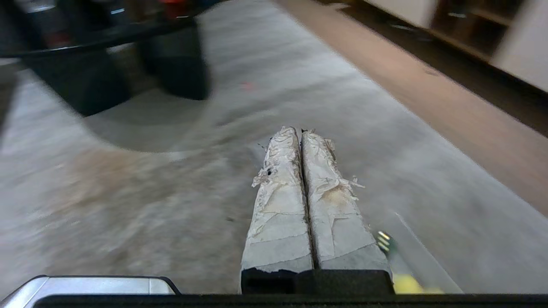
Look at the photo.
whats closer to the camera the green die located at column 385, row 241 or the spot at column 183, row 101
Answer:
The green die located at column 385, row 241
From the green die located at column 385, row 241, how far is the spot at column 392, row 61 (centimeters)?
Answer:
93.4 centimeters
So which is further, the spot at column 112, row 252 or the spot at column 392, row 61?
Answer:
The spot at column 392, row 61
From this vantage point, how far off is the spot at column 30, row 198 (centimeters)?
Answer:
89.6 centimeters
